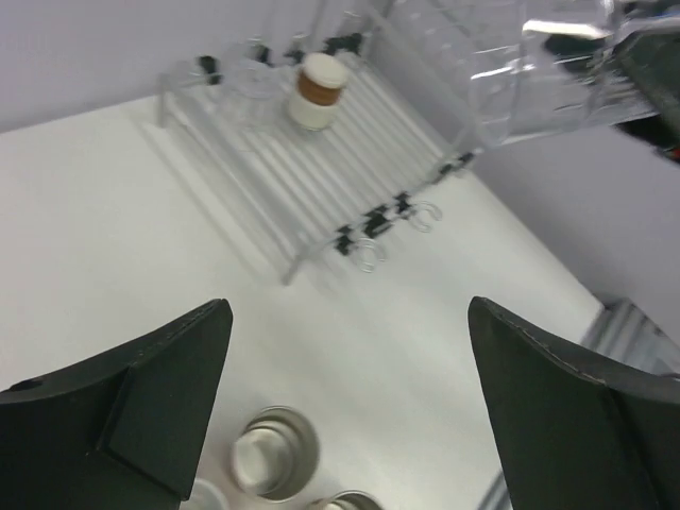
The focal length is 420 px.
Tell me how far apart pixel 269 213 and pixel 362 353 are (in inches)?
9.01

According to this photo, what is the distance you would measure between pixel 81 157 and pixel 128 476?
548 mm

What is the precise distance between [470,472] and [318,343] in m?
0.24

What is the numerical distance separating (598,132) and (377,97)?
0.39m

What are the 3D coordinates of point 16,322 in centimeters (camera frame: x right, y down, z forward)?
(-32.5, 6.6, 40.5)

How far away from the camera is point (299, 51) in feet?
2.19

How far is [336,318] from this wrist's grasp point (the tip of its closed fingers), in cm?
38.9

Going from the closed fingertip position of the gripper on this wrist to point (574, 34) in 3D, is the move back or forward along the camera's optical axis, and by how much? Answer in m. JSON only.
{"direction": "forward", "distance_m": 0.034}

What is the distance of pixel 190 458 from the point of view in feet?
0.37

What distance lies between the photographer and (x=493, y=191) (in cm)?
82.9

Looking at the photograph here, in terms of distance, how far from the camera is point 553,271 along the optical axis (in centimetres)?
72.9

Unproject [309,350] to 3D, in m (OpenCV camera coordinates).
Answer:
(-0.043, 0.114, 0.500)

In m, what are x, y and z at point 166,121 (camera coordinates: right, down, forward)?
(-0.256, -0.192, 0.590)

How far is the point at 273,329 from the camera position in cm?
49.6

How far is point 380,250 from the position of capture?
24.15 inches

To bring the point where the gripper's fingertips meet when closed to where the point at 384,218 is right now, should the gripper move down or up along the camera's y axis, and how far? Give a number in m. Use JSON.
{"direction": "up", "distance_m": 0.070}

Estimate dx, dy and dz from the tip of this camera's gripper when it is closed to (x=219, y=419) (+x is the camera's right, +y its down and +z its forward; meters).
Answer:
(-0.132, 0.150, 0.279)

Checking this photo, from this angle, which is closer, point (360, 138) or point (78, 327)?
point (78, 327)

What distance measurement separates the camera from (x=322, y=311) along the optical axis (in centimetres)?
53.1

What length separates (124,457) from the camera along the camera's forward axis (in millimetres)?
81

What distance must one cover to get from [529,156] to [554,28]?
24.40 inches

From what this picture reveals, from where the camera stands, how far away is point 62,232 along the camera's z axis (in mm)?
465

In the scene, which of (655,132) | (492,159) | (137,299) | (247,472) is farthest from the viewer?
(492,159)

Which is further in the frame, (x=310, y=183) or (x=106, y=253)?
(x=310, y=183)

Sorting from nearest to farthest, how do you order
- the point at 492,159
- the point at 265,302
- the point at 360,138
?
the point at 265,302 → the point at 360,138 → the point at 492,159

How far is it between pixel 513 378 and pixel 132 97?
25.63 inches

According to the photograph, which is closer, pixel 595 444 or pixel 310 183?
pixel 595 444
